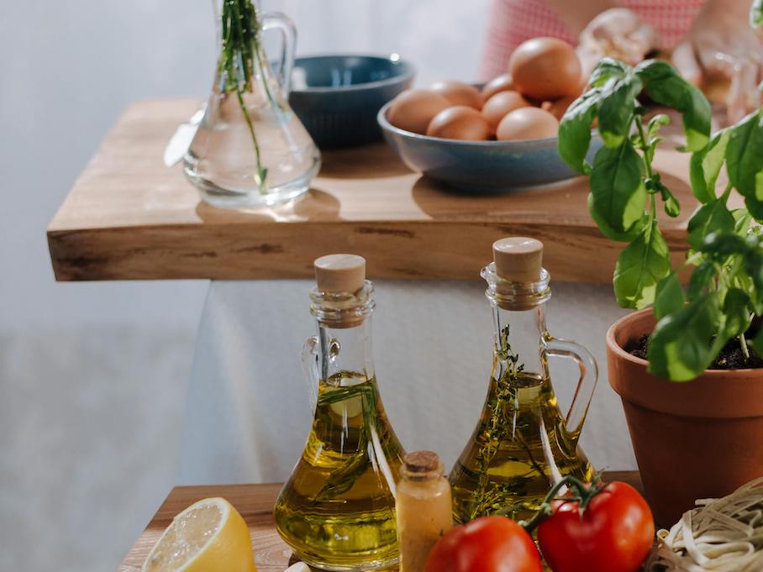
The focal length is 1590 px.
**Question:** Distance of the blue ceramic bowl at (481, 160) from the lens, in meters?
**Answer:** 1.343 m.

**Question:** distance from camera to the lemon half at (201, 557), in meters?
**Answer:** 0.925 m.

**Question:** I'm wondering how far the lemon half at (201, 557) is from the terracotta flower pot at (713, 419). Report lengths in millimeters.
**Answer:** 313 mm.

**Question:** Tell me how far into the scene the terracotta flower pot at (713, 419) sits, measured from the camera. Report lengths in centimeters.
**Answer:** 95.4 cm.

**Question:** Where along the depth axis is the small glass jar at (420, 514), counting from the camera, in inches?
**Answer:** 36.6 in.

